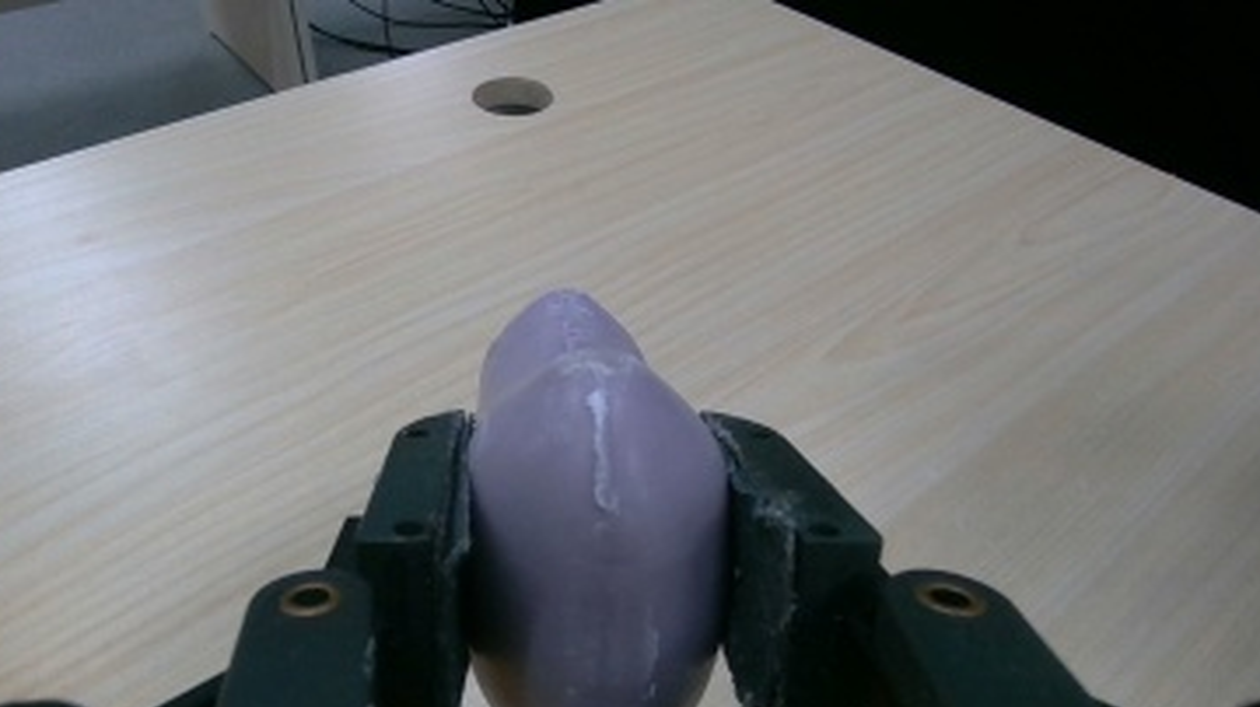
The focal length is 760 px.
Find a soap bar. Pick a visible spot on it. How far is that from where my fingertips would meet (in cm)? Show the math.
Where the fingertips would meet: pixel (586, 470), depth: about 11.4 cm
Soap bar: pixel (596, 582), depth: about 7.6 cm
Forward = object depth - fingertip depth = 7.6 - 11.4 = -3.8 cm
Right of the fingertips: about -0.2 cm
Down from the fingertips: about 0.9 cm
Straight-line distance = sqrt(forward^2 + right^2 + down^2) = sqrt((-3.8)^2 + (-0.2)^2 + 0.9^2) = 3.9 cm
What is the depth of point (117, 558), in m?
0.251
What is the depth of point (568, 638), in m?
0.077
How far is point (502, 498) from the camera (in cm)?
8.3
